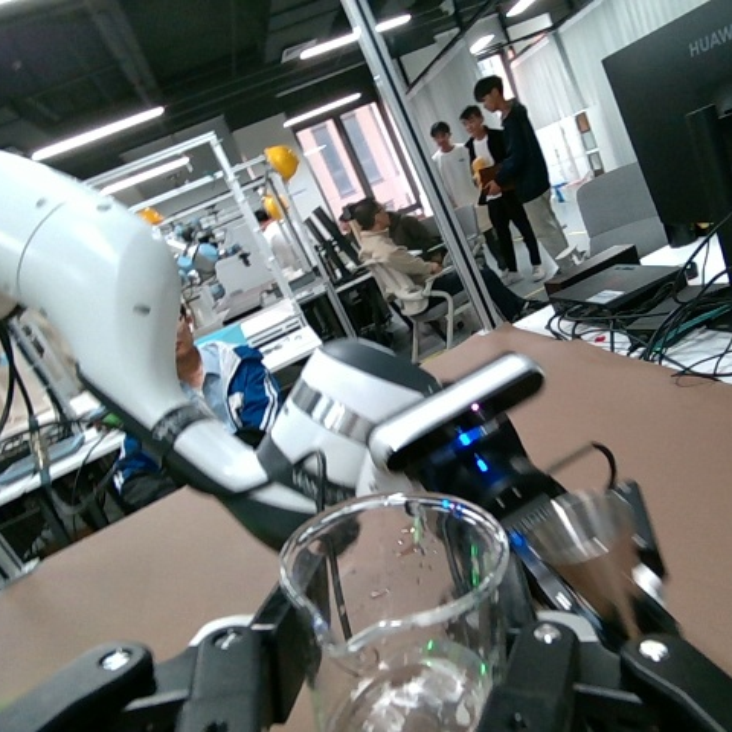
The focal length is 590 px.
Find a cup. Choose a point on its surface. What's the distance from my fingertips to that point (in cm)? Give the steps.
Where the fingertips would meet: at (407, 583), depth ≈ 16.4 cm
Cup: at (389, 578), depth ≈ 15.7 cm
Forward = object depth − fingertip depth = 15.7 − 16.4 = -0.7 cm
Right of the fingertips ≈ -0.4 cm
Down from the fingertips ≈ -0.4 cm
Straight-line distance = √(forward² + right² + down²) = √((-0.7)² + (-0.4)² + (-0.4)²) = 0.9 cm
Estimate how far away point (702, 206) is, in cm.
97.8
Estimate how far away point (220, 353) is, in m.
2.008
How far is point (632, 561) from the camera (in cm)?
24.7
